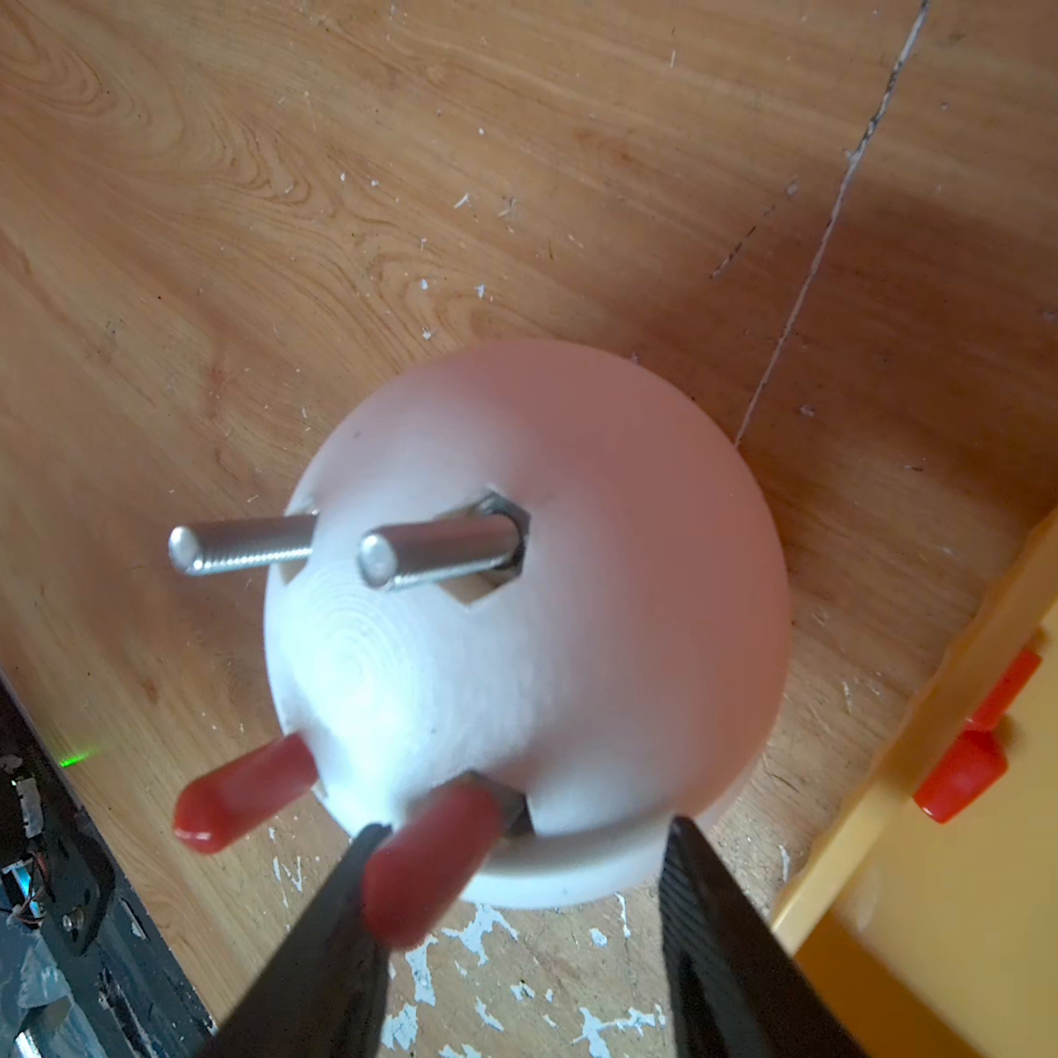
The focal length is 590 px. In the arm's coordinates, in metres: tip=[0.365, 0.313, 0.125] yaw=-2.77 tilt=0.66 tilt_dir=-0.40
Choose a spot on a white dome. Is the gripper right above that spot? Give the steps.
White dome: at (526, 622)
Spot straight below the gripper: (534, 853)
Offset right in the image ≈ 0.001 m
Offset up in the image ≈ 0.036 m
Image right, in the arm's axes = (cos(yaw), sin(yaw)) = (cos(-2.77), sin(-2.77)) = (-0.932, -0.363)
Image up, in the arm's axes = (-sin(yaw), cos(yaw)) = (0.363, -0.932)
Move = offset right * image right + offset up * image up = 0.001 * (-0.932, -0.363) + 0.036 * (0.363, -0.932) = (0.012, -0.034) m
Target = tip + move = (0.365, 0.313) + (0.012, -0.034) = (0.377, 0.279) m
Distance to move = sqrt(0.012^2 + (-0.034)^2) = 0.036 m
Lined up (within 0.02 m)? 0.036 >= 0.02, so no
